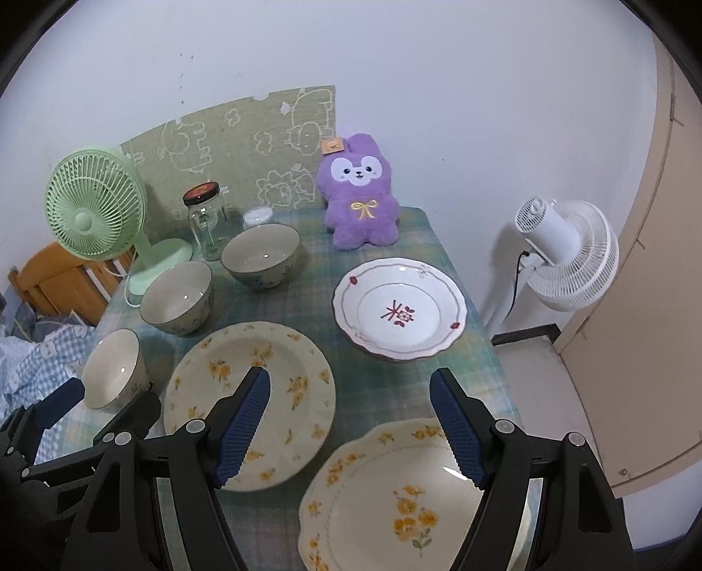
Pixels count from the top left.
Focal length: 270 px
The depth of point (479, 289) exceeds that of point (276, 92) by 17.7 inches.
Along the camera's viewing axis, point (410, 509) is 7.8 inches out.
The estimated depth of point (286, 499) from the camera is 8.5 inches.
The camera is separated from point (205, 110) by 14.9 inches.
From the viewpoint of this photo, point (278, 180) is 20.5 inches away.
